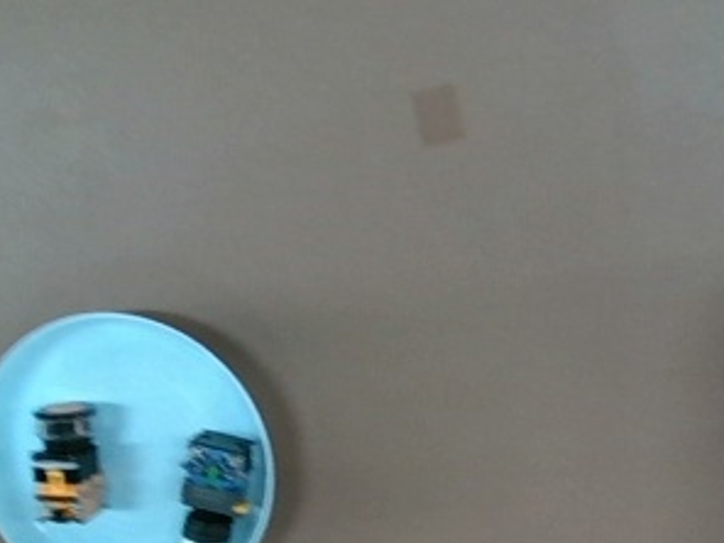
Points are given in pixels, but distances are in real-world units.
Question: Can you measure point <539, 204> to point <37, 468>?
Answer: 0.320 meters

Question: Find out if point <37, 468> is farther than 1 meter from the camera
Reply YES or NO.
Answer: NO

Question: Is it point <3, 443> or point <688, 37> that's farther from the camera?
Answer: point <3, 443>

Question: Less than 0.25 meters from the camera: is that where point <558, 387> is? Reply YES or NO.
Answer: NO

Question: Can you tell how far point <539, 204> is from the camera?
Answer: 0.520 meters

